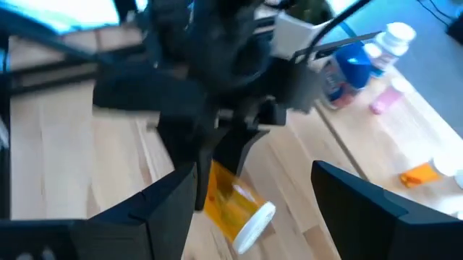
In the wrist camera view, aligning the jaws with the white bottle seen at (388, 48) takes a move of 23cm to the right and 5cm up.
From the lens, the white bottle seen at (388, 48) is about 37cm away.
